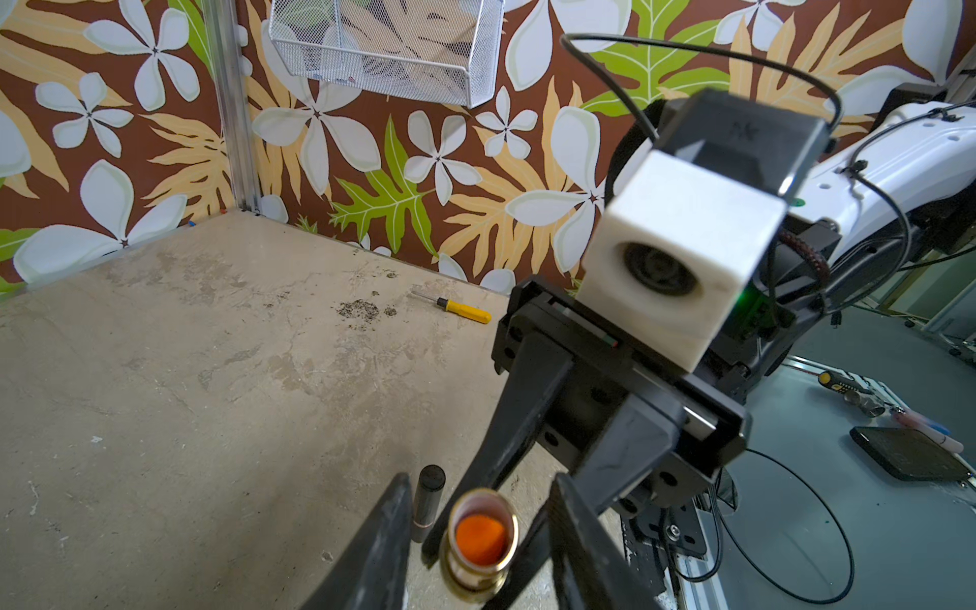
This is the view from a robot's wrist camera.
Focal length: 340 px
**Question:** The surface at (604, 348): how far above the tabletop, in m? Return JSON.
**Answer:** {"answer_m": 0.247}

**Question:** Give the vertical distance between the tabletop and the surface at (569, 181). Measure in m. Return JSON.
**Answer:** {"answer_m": 0.198}

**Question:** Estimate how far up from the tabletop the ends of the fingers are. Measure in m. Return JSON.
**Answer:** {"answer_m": 0.232}

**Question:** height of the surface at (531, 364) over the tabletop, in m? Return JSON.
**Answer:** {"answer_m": 0.240}

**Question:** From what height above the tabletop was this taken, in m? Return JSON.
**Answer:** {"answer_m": 0.325}

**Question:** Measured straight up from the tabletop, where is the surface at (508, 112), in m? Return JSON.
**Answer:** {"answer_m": 0.267}

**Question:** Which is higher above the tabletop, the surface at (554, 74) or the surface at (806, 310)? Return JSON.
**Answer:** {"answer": "surface at (554, 74)"}

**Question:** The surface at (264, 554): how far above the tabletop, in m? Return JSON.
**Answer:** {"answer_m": 0.000}

